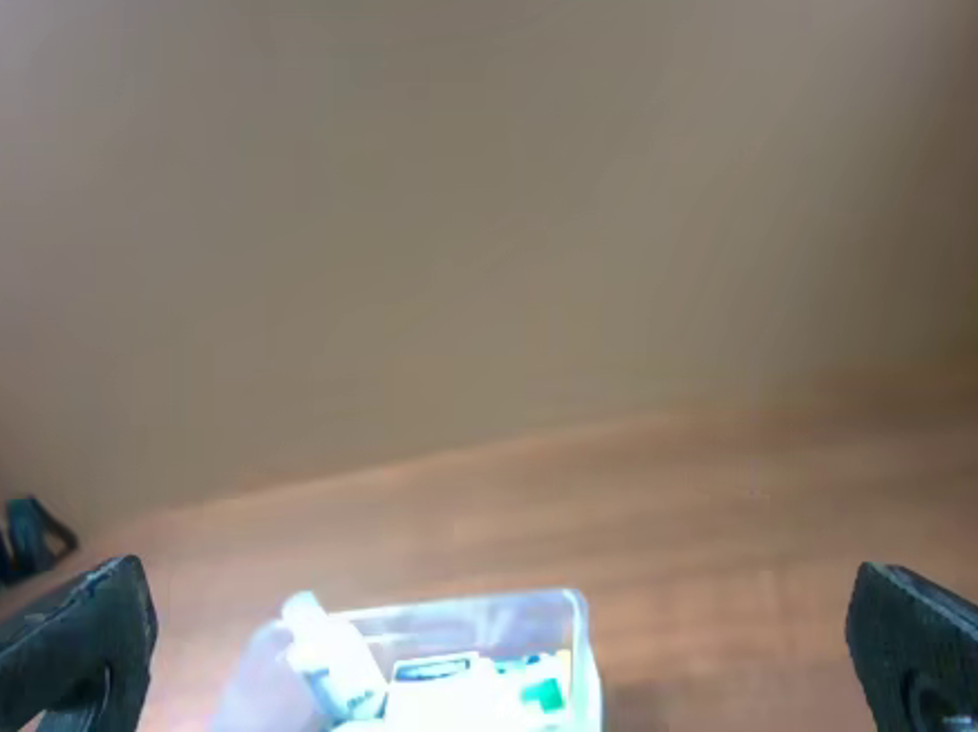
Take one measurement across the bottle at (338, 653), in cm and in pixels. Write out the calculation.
Real span ≈ 5.8 cm
Opposite edges: (304, 677), (361, 638)
Span in pixels = √((361 - 304)² + (677 - 638)²) = 69 px
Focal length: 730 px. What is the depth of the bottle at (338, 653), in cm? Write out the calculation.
Distance from the camera = focal length × real span / span in pixels = 730 × 5.8 / 69 = 61.4 cm
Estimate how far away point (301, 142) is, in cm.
77.3
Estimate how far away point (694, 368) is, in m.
0.91
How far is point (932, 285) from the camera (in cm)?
83.1
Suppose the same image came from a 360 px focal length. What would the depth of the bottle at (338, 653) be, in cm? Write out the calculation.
Distance from the camera = focal length × real span / span in pixels = 360 × 5.8 / 69 = 30.3 cm
